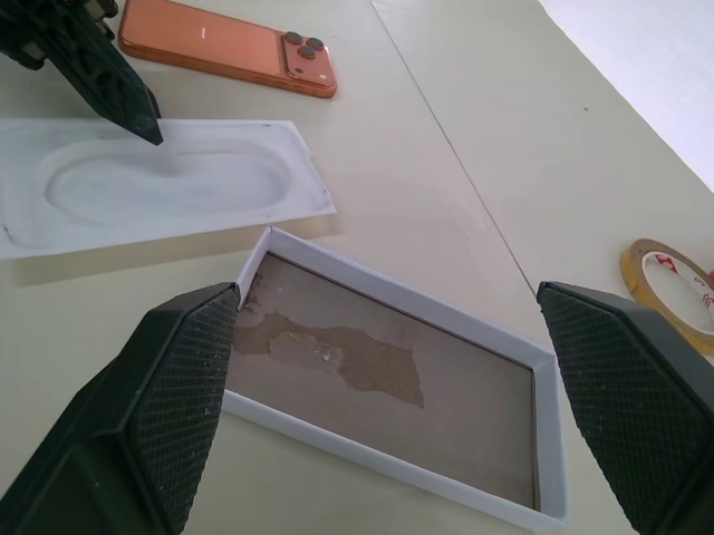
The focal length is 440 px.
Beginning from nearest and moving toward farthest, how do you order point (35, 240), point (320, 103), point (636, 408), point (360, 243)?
point (636, 408)
point (35, 240)
point (360, 243)
point (320, 103)

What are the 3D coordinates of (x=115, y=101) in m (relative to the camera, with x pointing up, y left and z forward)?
(0.087, 0.125, 0.231)

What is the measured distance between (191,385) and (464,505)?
0.526 feet

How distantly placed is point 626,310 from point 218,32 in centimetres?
37.1

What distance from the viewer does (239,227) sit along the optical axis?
246mm

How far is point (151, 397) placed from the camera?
0.060 meters

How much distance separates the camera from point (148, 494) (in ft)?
0.199

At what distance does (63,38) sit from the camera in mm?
210

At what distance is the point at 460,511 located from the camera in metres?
0.186

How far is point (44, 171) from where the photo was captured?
0.222 m

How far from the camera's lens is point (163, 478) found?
0.063 m

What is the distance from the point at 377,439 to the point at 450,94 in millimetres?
363

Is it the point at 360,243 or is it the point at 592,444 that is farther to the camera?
the point at 360,243

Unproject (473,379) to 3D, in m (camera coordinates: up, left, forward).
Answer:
(-0.060, -0.065, 0.235)

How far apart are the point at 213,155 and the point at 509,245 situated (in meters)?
0.213

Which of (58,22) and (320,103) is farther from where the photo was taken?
(320,103)

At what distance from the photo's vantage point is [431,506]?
0.182 m

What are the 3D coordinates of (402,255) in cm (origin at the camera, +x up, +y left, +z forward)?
(0.7, -3.1, 27.6)

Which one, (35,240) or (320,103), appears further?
(320,103)

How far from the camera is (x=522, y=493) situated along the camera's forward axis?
202 mm

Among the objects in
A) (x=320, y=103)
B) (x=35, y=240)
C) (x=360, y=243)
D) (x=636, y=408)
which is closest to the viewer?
(x=636, y=408)

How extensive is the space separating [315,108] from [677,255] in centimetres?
33.6

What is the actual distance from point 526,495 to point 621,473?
0.153 m
